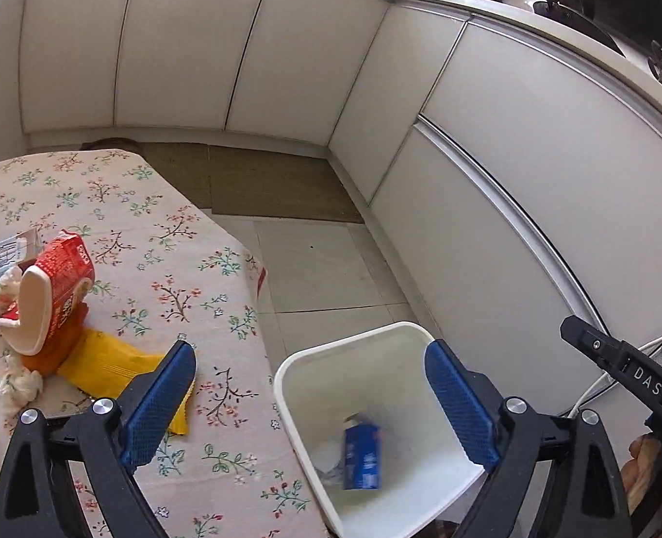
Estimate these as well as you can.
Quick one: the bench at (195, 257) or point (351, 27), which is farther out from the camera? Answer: point (351, 27)
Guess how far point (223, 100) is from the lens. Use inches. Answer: 32.3
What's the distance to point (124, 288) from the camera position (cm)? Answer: 25.4
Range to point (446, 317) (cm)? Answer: 62.6
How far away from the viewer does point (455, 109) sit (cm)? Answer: 56.5
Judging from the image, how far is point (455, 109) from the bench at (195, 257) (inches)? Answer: 24.1
